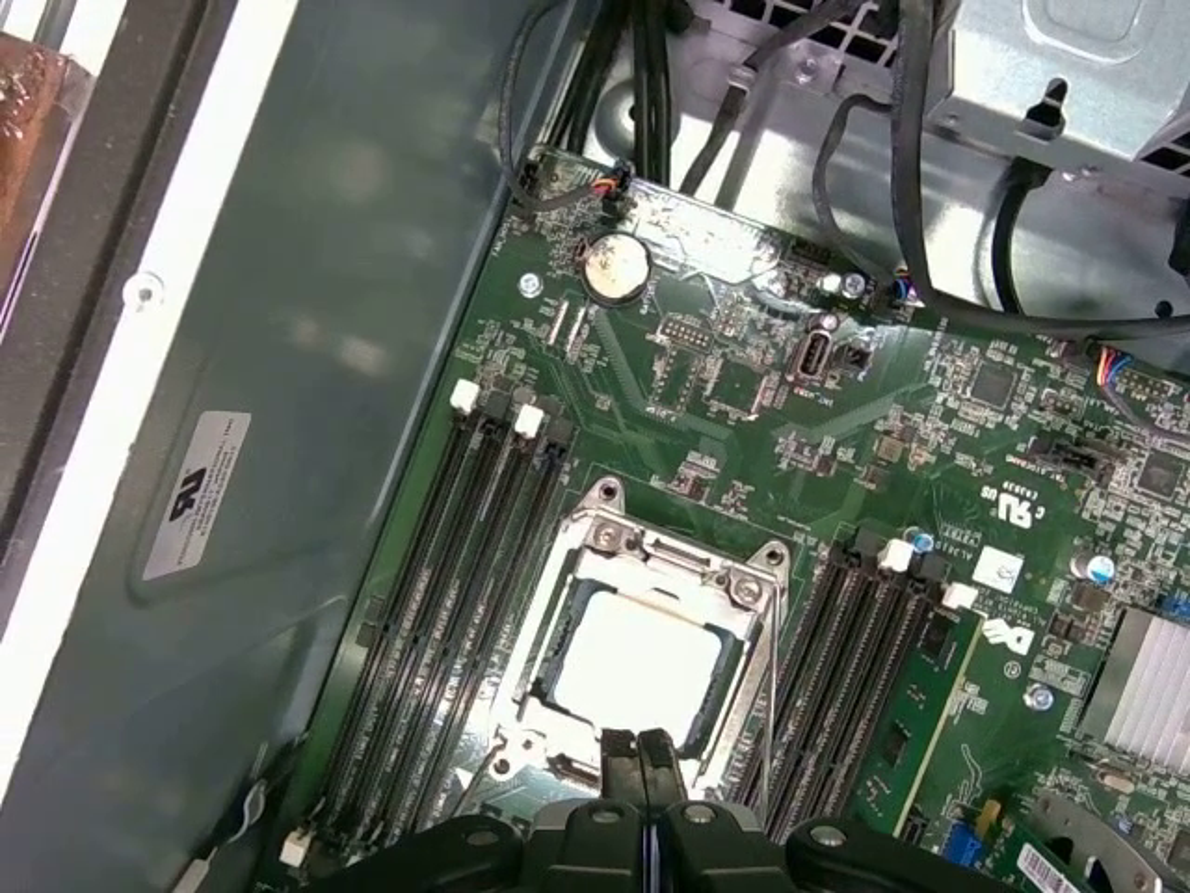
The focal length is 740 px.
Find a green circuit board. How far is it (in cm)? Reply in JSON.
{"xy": [737, 454], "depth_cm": 23.1}
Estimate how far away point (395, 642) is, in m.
0.235
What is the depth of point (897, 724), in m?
0.215
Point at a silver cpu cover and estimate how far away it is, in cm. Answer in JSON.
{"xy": [646, 624], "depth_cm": 22.4}
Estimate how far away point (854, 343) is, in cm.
23.0
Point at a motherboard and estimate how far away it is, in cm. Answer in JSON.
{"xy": [750, 510], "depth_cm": 23.1}
